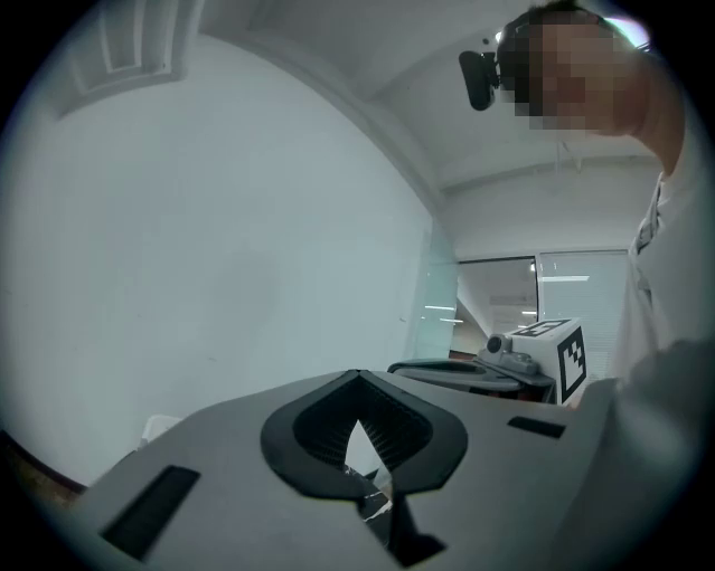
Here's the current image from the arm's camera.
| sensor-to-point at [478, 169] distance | 5 ft. |
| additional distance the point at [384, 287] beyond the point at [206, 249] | 2 ft. |
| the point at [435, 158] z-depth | 6 ft. |
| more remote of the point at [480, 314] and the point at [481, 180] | The point at [480, 314]. |
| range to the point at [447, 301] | 5 ft. |
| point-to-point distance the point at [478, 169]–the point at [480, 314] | 11 ft. |
